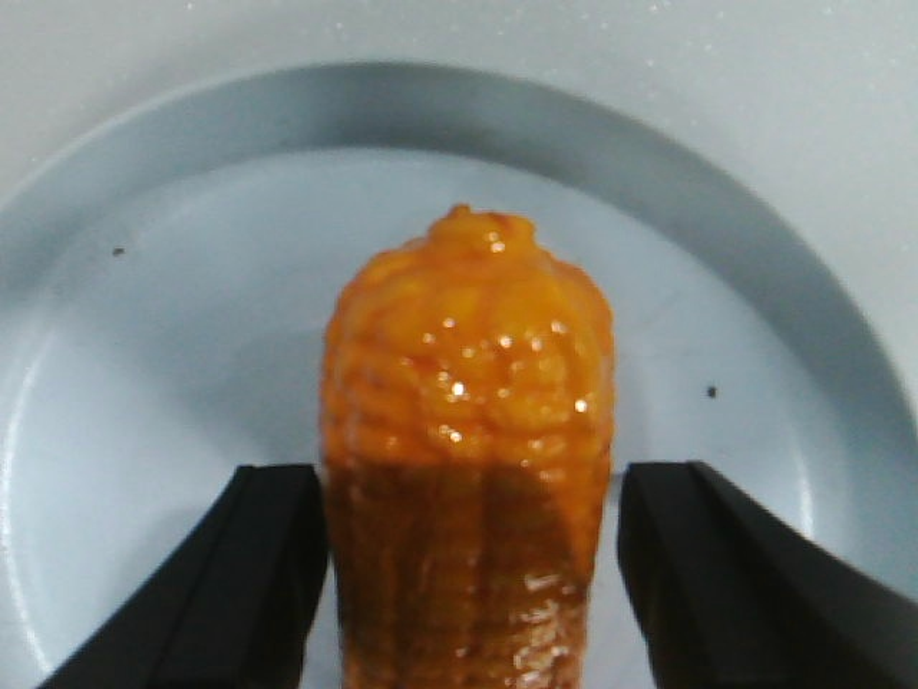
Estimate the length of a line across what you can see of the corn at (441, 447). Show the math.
Actual size ≈ 4.1 cm
Endpoints: (323, 447), (608, 447)
Size in pixels = 608 − 323 = 285 px
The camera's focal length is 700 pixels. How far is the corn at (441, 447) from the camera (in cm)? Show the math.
Distance from the camera = focal length × actual size ÷ size in pixels = 700 × 4.1 ÷ 285 = 10.1 cm
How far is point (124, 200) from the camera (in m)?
0.121
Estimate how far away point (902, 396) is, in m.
0.120
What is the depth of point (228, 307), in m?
0.128
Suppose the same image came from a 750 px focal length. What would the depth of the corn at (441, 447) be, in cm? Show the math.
Distance from the camera = focal length × actual size ÷ size in pixels = 750 × 4.1 ÷ 285 = 10.8 cm
